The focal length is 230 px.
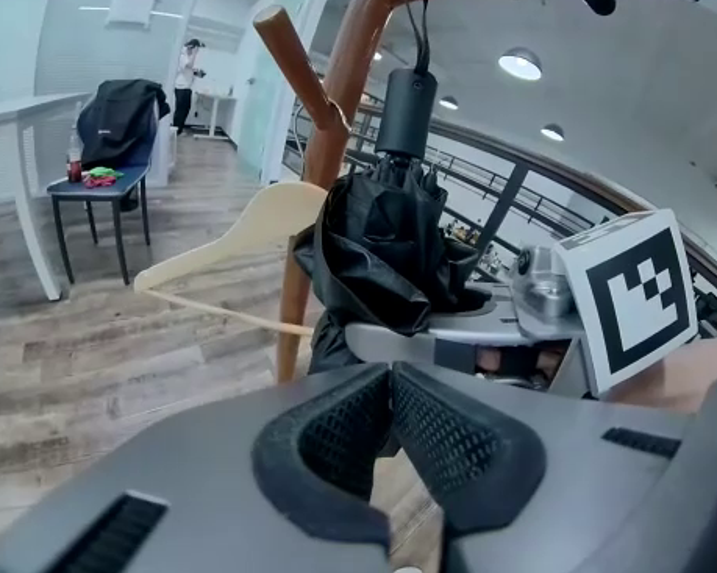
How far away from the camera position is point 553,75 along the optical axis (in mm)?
2363

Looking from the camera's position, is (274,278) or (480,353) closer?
(480,353)

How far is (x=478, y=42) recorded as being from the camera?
106.29 inches

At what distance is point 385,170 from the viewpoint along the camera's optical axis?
0.137 m

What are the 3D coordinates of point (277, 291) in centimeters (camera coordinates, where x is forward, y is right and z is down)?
(122.5, -42.2, 3.0)

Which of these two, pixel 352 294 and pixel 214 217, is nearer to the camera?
pixel 352 294

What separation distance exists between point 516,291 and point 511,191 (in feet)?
3.368

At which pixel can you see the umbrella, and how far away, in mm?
[392,242], 123 mm

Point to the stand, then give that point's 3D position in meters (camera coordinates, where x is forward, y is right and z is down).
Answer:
[360,56], at (0.125, -0.004, -0.168)

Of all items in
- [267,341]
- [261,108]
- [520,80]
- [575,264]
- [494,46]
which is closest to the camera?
[575,264]

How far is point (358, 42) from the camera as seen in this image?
0.118 metres

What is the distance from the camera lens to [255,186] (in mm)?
2193

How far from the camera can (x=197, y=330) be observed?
92.9 centimetres

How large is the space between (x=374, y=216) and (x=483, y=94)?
22.592 feet

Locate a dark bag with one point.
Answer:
[108, 135]

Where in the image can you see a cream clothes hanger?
[225,252]

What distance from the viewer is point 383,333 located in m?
0.122

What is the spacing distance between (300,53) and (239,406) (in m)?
0.175

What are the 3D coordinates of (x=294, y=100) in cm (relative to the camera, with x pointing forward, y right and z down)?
(180.1, -66.5, -172.3)

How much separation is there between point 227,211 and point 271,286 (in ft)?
3.061

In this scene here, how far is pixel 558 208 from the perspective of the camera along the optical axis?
186.20 inches
